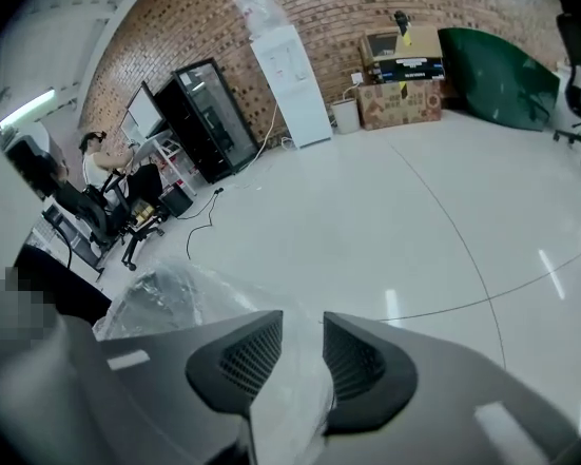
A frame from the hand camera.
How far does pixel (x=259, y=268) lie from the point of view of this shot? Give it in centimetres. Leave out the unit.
51

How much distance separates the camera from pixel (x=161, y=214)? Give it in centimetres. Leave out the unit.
148

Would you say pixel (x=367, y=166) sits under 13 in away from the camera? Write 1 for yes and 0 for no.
0

